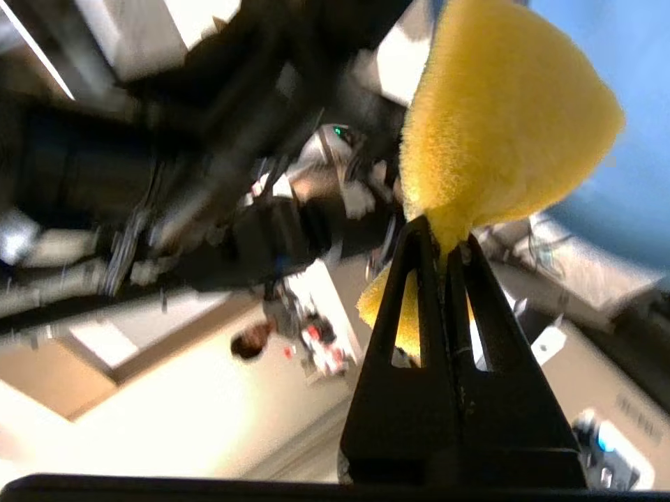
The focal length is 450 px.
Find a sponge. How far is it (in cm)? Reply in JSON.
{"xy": [515, 120], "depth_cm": 11.5}
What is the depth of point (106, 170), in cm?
18.8
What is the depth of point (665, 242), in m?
0.21
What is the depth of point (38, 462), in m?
2.73
